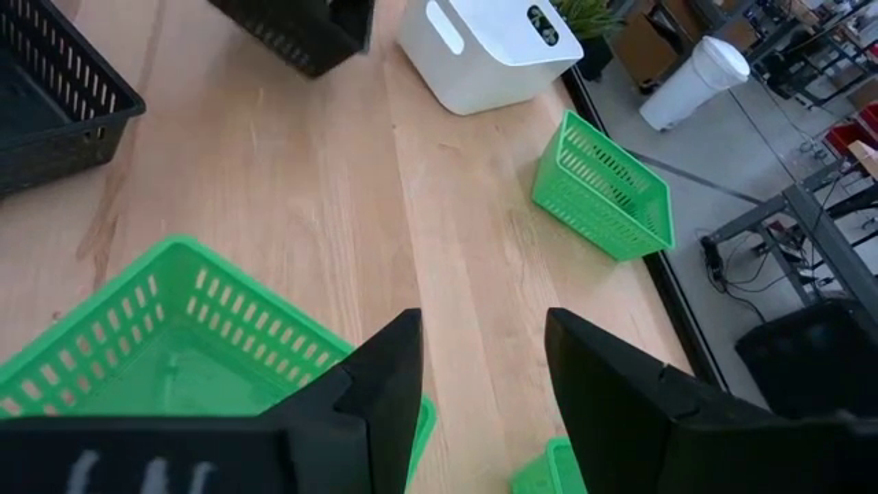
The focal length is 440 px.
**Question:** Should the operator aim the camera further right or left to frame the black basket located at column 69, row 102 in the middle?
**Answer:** left

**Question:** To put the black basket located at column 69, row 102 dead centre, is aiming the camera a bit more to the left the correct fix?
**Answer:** yes

